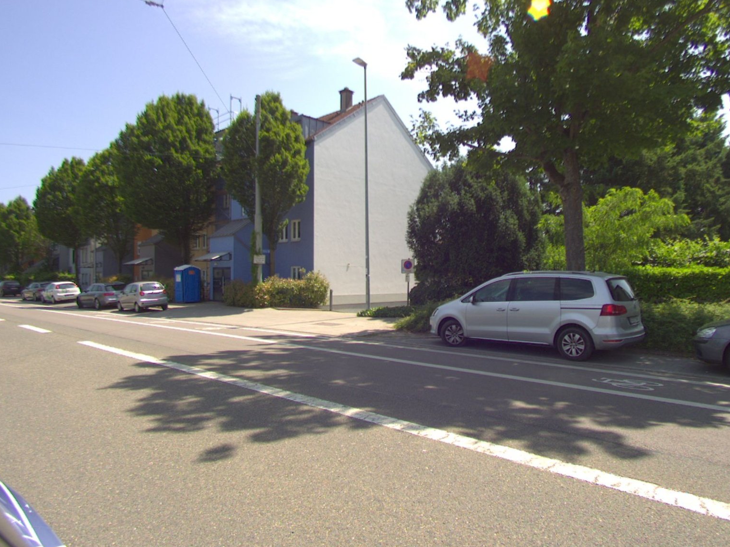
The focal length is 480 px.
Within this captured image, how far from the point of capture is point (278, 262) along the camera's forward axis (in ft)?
97.3

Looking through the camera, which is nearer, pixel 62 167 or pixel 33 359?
pixel 33 359

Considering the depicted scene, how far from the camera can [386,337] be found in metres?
13.3

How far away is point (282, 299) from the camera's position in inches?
997

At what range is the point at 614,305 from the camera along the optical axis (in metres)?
8.54

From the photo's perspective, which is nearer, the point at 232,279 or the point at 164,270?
the point at 232,279

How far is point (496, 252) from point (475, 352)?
7735 millimetres

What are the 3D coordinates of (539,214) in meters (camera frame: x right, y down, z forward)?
(6.82, -2.25, 18.25)

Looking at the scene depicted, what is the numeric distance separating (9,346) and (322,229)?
709 inches

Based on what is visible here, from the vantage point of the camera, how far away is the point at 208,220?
35908mm

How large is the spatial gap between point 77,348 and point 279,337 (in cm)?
456

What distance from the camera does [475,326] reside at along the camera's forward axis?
10.5 metres

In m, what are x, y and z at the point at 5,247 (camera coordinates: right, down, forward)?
(-42.10, -3.01, 58.95)

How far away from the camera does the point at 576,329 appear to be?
29.2 ft

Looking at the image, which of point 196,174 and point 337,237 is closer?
point 337,237

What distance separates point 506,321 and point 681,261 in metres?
11.1

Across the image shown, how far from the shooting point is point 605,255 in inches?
602

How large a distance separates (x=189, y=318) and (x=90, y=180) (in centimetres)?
2386

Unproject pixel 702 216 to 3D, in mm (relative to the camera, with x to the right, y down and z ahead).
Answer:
(24247, -3958, 32789)

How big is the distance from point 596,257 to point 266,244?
20399 mm

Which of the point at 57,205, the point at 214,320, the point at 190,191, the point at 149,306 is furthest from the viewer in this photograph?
the point at 57,205

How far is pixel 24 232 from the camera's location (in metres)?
60.1

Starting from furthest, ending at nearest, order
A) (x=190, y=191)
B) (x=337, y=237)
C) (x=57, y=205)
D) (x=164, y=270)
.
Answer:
(x=57, y=205)
(x=164, y=270)
(x=190, y=191)
(x=337, y=237)
